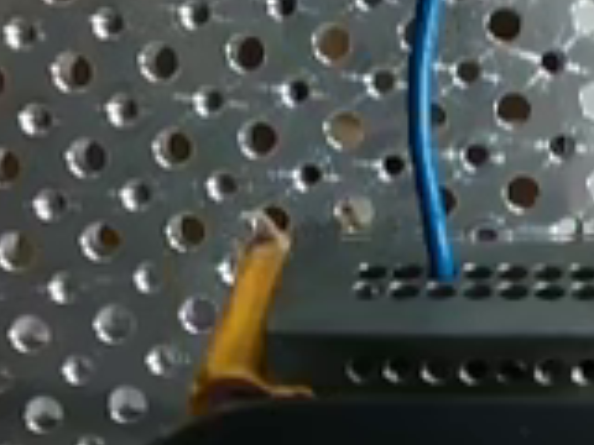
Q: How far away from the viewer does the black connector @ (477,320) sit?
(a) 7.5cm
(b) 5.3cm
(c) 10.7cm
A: (c) 10.7cm
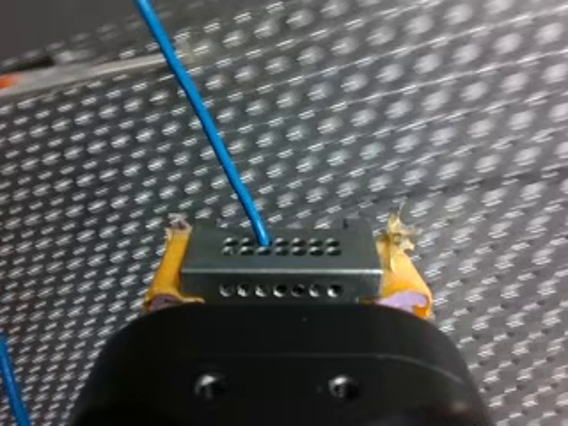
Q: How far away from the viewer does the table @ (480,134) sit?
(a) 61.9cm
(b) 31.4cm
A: (b) 31.4cm
